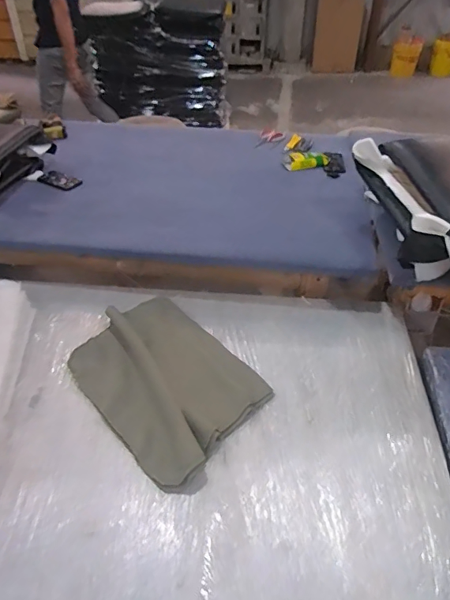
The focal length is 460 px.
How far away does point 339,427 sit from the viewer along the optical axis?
1.01 metres

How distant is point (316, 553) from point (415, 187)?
87.5cm

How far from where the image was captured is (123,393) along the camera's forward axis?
1.08 m

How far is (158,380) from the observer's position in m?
1.09

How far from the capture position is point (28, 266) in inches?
59.83

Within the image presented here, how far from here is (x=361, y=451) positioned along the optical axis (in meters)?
0.96

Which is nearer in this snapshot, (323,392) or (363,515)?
(363,515)

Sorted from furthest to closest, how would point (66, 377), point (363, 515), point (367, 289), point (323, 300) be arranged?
point (367, 289), point (323, 300), point (66, 377), point (363, 515)

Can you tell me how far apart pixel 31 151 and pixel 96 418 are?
110.7 cm

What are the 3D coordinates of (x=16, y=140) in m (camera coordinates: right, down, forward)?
(-0.701, -0.539, 1.542)

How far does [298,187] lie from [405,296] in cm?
60.4

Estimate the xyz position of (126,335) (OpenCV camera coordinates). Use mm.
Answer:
(-254, 91, 1182)

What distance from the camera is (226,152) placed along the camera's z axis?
1831mm

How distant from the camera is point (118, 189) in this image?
155.7 cm

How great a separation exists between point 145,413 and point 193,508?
0.785ft

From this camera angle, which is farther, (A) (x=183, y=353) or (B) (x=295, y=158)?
(B) (x=295, y=158)

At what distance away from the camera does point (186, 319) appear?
4.148 ft

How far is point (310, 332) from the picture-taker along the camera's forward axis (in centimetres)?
124.1

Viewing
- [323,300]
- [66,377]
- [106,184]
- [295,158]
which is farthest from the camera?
[295,158]

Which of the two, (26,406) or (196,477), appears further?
(26,406)

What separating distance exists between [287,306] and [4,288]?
79.4cm

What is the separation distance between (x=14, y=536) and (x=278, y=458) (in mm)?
520

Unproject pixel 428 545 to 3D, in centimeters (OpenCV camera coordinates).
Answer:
(36.5, 44.1, 82.1)
